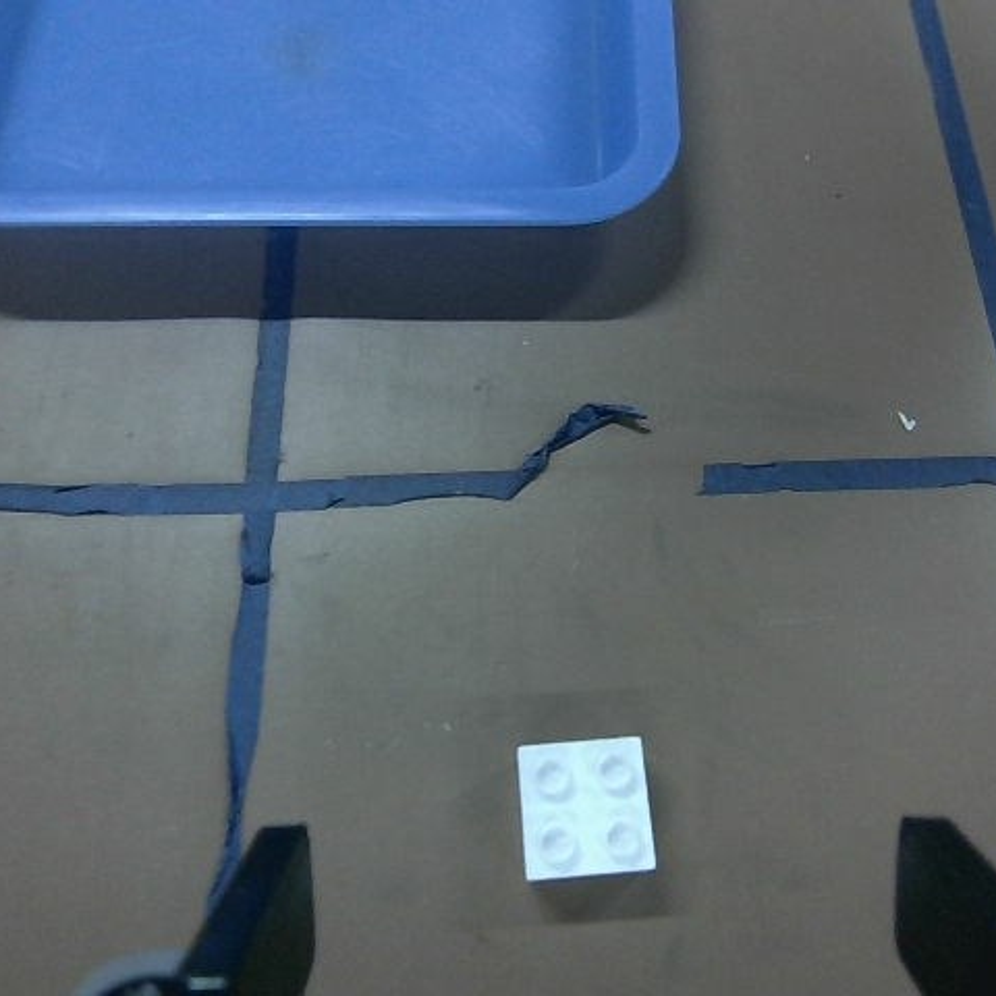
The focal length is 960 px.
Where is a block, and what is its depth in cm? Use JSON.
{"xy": [579, 787], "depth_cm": 22.7}
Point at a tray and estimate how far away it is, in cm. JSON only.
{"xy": [28, 113], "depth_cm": 34.1}
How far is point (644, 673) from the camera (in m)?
0.261
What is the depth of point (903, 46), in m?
0.355
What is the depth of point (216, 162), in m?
0.332
